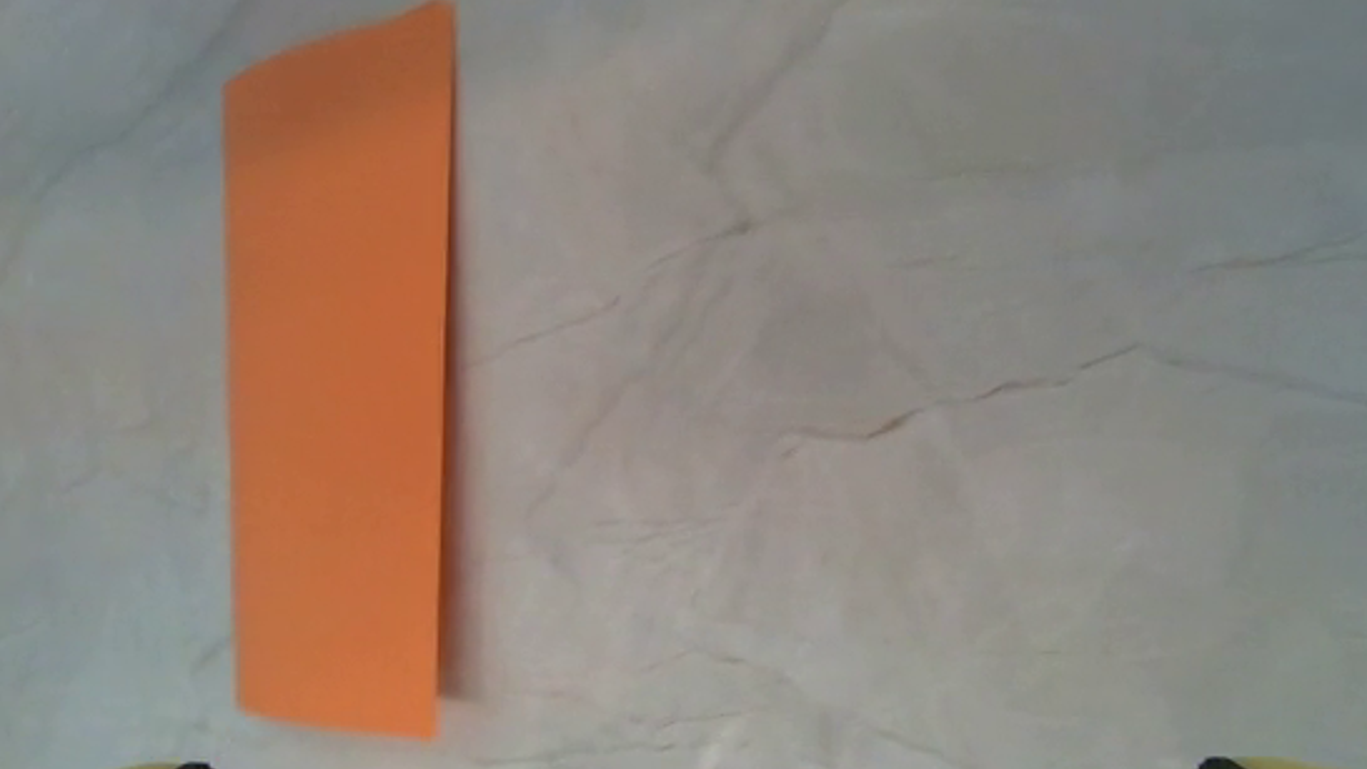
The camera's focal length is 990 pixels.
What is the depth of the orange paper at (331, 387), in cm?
28.1
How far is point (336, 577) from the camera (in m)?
0.277
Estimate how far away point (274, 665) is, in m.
0.288
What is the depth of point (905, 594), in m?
0.189
